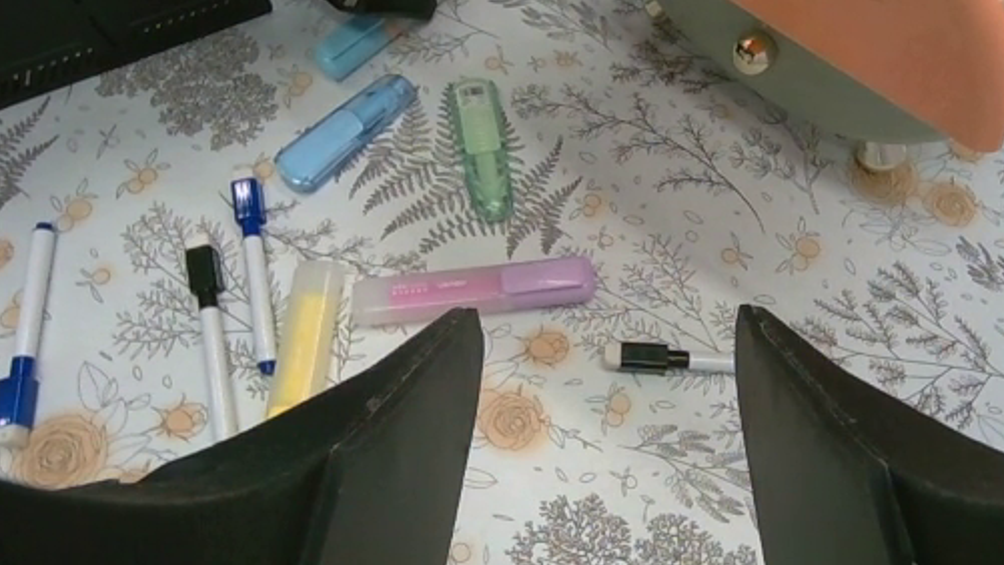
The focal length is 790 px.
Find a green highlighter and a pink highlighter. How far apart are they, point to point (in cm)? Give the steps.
Green highlighter: at (477, 107), depth ~ 42.9 cm
Pink highlighter: at (562, 281), depth ~ 38.7 cm
Difference across the image ~ 10.4 cm
Depth difference = 42.9 - 38.7 = 4.2 cm
Straight-line distance = sqrt(difference across the image**2 + depth difference**2) = sqrt(10.4**2 + 4.2**2) = 11.2 cm
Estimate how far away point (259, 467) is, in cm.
7.4
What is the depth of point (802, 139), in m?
0.448
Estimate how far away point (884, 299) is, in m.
0.408
